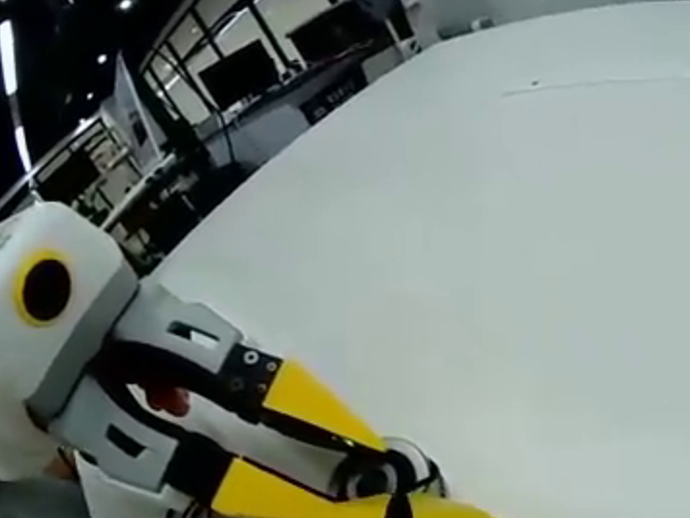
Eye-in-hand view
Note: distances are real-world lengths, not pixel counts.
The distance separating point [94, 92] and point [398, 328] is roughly 238.9 inches.
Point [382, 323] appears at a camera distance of 8.8 inches.
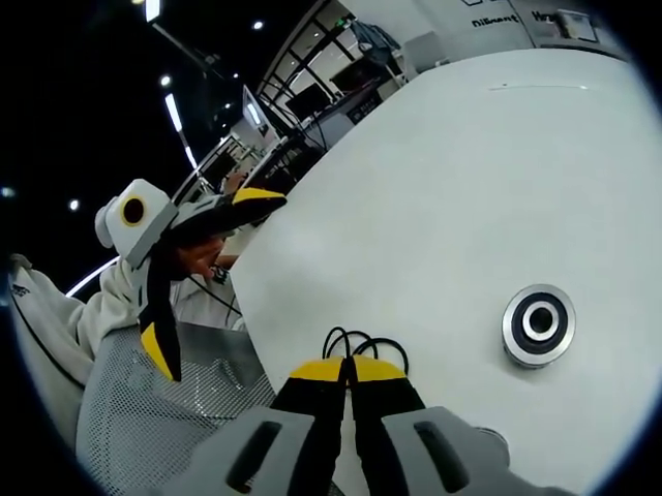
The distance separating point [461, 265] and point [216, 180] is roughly 153.1 inches.
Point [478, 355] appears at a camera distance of 3.7 inches.
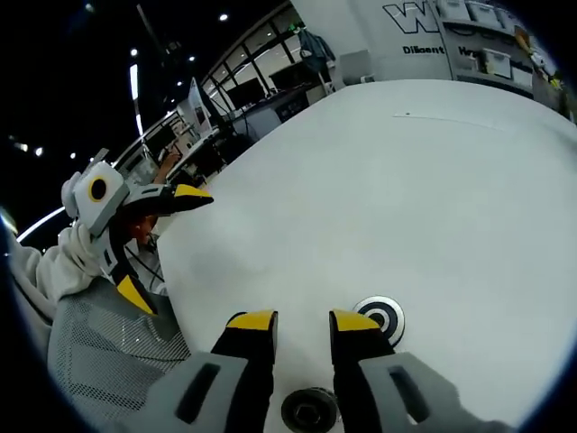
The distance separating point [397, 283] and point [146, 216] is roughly 11.6 inches.
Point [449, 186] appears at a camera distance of 6.8 inches.
